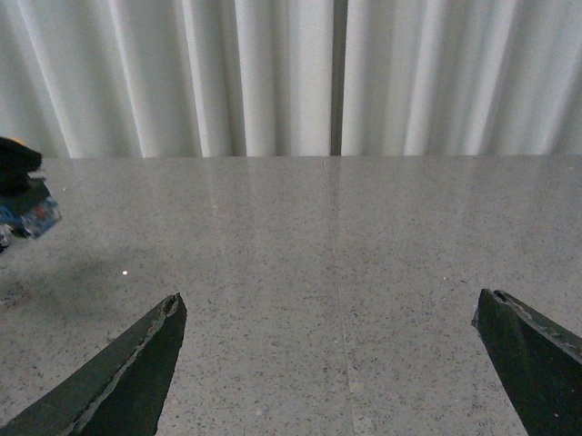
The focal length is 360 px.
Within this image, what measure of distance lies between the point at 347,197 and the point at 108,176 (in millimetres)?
396

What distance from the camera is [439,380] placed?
0.268 meters

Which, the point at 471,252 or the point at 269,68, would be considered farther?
the point at 269,68

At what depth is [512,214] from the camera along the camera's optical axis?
0.479 meters

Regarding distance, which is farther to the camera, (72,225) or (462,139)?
(462,139)

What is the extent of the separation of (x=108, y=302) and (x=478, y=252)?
0.393 metres

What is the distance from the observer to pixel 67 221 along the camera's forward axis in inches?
18.80

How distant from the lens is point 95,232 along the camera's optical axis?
1.474 feet

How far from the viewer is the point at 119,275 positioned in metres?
0.376

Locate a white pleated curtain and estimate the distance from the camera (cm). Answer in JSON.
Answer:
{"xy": [273, 73], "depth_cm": 63.3}

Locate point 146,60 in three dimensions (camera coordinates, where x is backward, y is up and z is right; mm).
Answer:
(-621, 280, -250)

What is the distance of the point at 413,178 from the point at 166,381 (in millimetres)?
553

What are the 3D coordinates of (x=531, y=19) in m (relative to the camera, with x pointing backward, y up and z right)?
(-0.588, 0.333, 0.393)

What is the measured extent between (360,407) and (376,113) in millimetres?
540

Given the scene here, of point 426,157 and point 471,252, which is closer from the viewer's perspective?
point 471,252

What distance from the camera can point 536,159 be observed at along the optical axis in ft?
2.126

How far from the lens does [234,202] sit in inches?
20.44

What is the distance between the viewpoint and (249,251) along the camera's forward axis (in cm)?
41.3
